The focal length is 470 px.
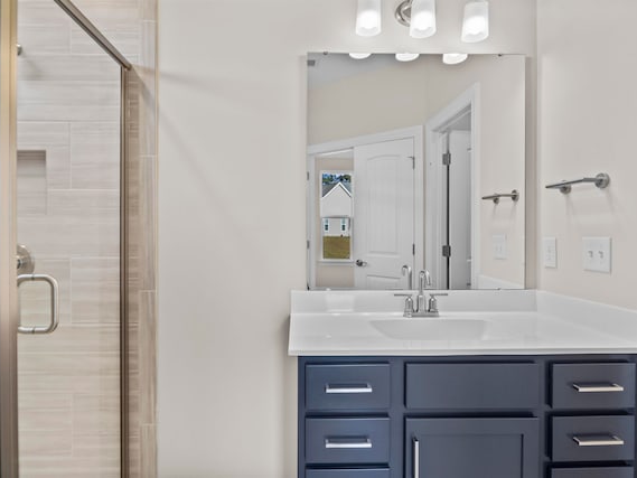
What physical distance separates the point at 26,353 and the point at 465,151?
171 cm

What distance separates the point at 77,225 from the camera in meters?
1.55

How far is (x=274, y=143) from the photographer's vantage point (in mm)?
1945

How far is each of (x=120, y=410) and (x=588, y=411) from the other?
165cm

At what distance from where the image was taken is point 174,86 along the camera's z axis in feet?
6.24

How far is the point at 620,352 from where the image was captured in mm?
1465

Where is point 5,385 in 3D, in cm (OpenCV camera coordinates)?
(-77, 36, 114)

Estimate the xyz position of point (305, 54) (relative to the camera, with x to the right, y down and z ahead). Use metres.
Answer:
(-0.06, -0.76, 1.95)

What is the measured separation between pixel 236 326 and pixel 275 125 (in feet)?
2.77

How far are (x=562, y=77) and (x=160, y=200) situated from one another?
166 cm

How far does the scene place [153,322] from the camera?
6.29 feet

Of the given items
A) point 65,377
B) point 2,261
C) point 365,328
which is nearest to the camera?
point 2,261

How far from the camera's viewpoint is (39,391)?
1.32 meters

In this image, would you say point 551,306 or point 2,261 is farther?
point 551,306

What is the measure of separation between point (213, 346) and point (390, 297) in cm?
76

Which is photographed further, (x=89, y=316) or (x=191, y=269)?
(x=191, y=269)

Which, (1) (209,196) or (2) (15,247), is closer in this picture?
(2) (15,247)

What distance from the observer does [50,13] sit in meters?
1.34

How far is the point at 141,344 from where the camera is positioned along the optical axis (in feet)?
6.28

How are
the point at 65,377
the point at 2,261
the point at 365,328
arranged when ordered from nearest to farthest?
the point at 2,261 → the point at 65,377 → the point at 365,328

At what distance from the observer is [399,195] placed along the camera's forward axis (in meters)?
1.96

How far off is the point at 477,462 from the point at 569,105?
4.37ft

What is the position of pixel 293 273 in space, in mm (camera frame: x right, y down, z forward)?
(-103, 144, 1957)
